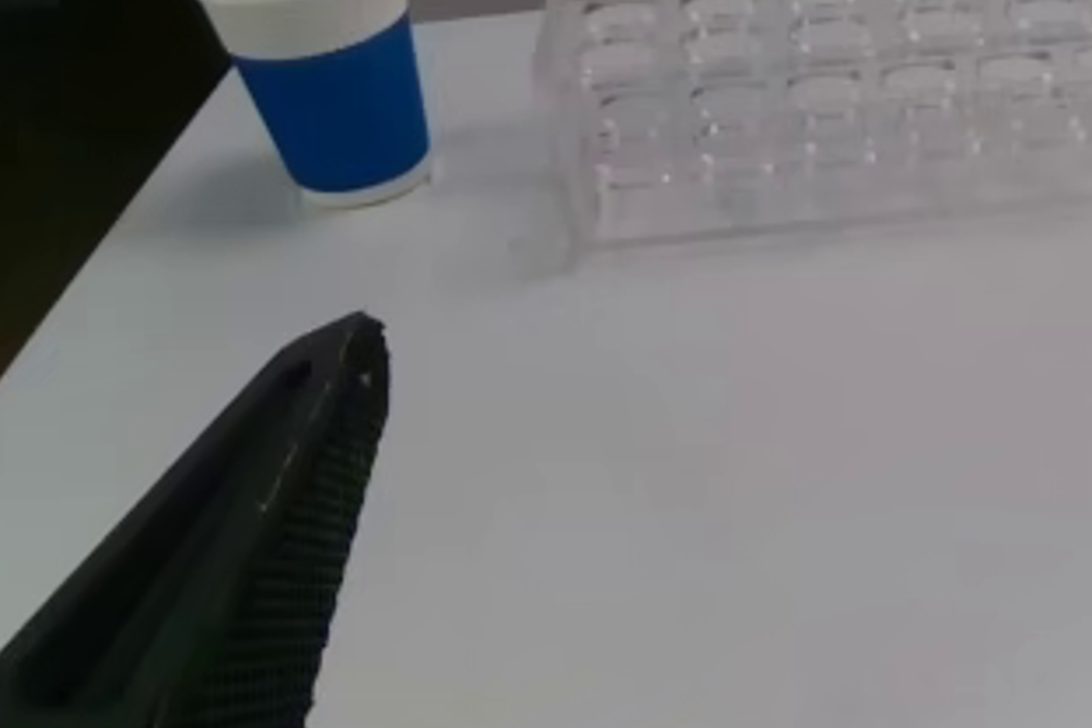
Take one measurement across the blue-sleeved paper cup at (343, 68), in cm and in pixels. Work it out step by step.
Actual size: about 6.2 cm
Edge pixels: (254, 98), (410, 46)
Size in the image = sqrt((410 - 254)^2 + (98 - 46)^2) = 164 px
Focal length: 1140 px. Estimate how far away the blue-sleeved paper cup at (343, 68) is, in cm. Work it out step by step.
Depth = focal length * actual size / size in the image = 1140 * 6.2 / 164 = 43.1 cm
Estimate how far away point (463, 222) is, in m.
0.449
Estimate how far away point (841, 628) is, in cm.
28.1
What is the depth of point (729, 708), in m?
0.267
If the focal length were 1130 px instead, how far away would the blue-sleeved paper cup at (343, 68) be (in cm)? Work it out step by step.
Depth = focal length * actual size / size in the image = 1130 * 6.2 / 164 = 42.7 cm
